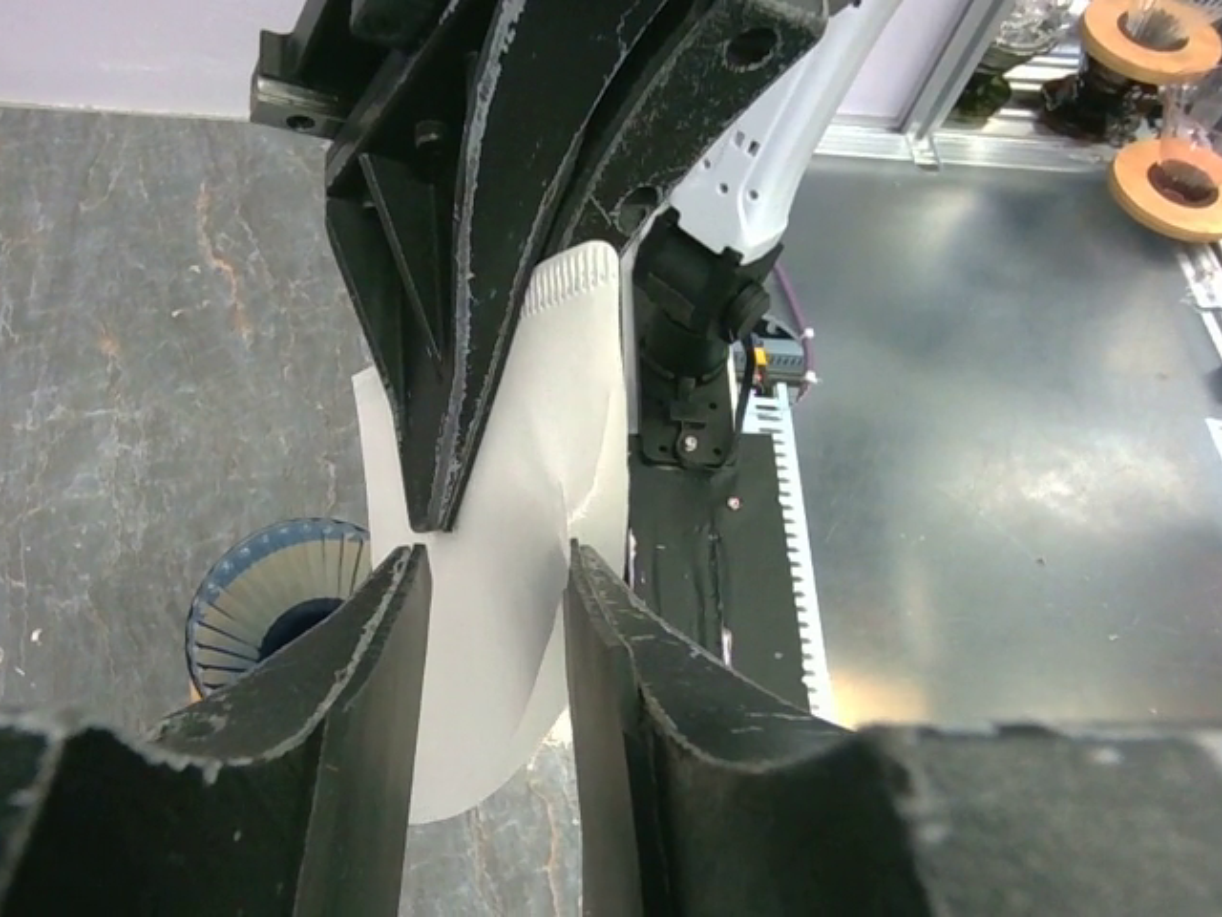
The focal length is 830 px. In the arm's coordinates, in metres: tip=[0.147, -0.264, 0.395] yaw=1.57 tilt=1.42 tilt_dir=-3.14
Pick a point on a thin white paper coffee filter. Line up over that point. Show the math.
Thin white paper coffee filter: at (543, 497)
Going straight down, the gripper lands at: (493, 604)
Gap right in the picture ≈ 0.010 m
Gap up in the picture ≈ 0.014 m
Picture right, in the arm's axes = (cos(yaw), sin(yaw)) = (cos(1.57), sin(1.57)) = (0.001, 1.000)
Picture up, in the arm's axes = (-sin(yaw), cos(yaw)) = (-1.000, 0.001)
Move = gap right * picture right + gap up * picture up = 0.010 * (0.001, 1.000) + 0.014 * (-1.000, 0.001) = (-0.014, 0.010) m
Goal = tip + move = (0.147, -0.264) + (-0.014, 0.010) = (0.133, -0.254) m
Length of the move = sqrt((-0.014)^2 + 0.010^2) = 0.017 m
Lined up to begin with (within 0.02 m)? 0.017 < 0.02, so yes
